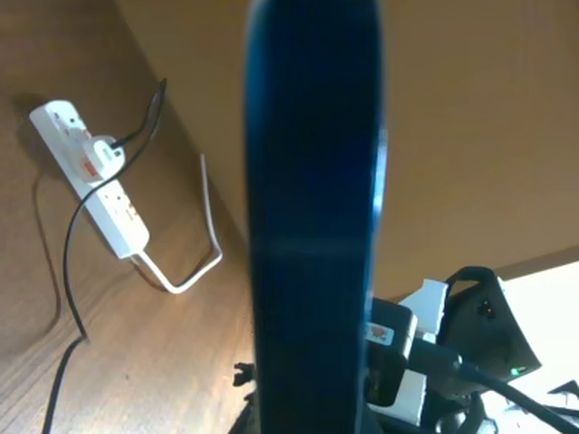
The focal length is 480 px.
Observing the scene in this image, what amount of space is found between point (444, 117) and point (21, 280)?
0.724 meters

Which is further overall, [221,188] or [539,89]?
[221,188]

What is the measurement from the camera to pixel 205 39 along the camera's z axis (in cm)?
91.9

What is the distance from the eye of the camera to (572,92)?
0.835 metres

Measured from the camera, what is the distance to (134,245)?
0.631 metres

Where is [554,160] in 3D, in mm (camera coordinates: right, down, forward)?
(497, -106, 874)

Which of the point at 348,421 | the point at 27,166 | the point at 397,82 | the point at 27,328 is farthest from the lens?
the point at 397,82

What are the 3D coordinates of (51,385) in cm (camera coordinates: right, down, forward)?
(-22.5, 16.0, 46.1)

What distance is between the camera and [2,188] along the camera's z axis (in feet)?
1.643

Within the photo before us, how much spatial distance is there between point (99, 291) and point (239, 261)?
0.439 meters

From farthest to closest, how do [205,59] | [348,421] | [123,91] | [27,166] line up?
[205,59]
[123,91]
[27,166]
[348,421]

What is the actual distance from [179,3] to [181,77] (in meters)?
0.132

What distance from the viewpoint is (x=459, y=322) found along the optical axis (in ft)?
0.891

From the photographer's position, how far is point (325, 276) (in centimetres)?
5.2

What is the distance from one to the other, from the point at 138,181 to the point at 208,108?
27.8 cm

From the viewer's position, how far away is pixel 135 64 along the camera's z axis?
89.7cm

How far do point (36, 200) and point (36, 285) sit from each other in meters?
0.099

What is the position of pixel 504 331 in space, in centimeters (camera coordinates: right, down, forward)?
(11.9, 6.3, 25.7)

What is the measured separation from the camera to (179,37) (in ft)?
3.036

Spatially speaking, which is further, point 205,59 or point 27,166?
point 205,59

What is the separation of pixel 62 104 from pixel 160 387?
0.370 m

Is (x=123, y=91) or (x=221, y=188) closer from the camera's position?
(x=123, y=91)

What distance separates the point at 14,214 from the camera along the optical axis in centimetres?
50.2
